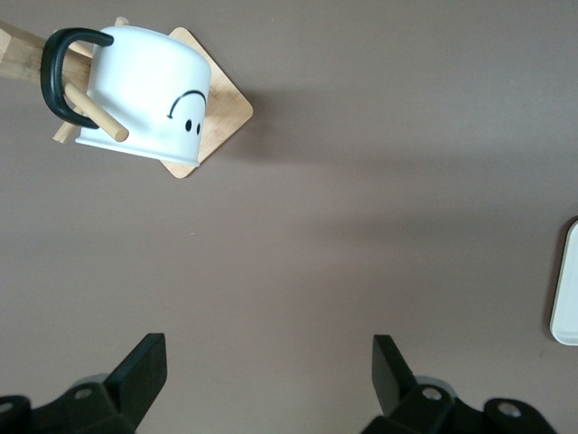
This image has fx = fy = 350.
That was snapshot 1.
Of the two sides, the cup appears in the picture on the left.
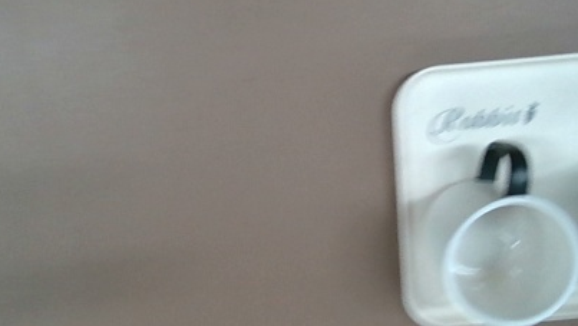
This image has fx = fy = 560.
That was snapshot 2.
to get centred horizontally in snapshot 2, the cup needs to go left.
